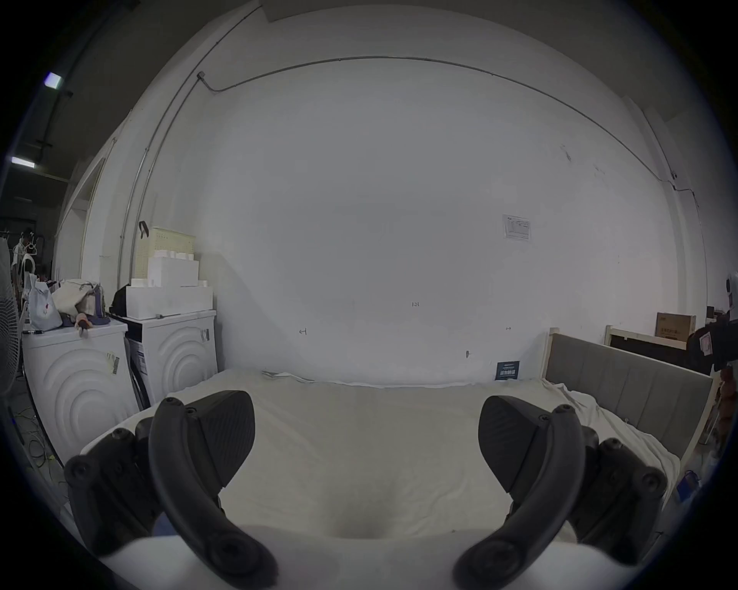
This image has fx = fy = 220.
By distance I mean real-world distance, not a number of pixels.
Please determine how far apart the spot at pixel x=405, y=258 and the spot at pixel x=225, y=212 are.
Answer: About 1.29 metres
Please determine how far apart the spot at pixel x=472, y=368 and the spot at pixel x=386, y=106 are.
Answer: About 1.87 metres
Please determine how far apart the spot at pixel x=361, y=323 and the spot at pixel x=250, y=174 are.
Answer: About 1.29 metres
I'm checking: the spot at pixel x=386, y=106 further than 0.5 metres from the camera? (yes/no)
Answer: Yes
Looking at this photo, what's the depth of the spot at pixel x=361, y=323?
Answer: About 1.21 metres
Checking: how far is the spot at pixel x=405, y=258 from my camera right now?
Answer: About 1.19 metres
